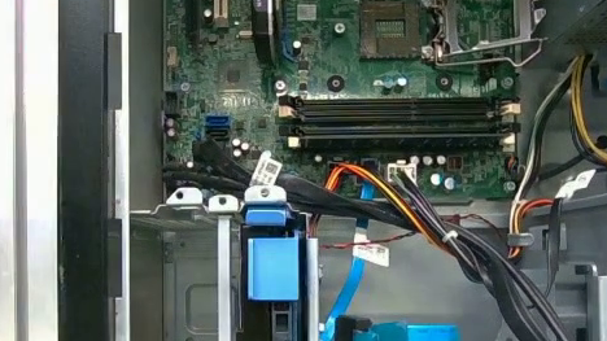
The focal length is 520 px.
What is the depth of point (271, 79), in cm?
36.0
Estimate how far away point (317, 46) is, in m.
0.360
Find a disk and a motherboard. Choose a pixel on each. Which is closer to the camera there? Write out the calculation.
Disk: pixel (274, 269), depth ≈ 21.7 cm
Motherboard: pixel (380, 46), depth ≈ 35.7 cm
Depths: 21.7 < 35.7
Closer: disk
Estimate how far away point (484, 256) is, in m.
0.292
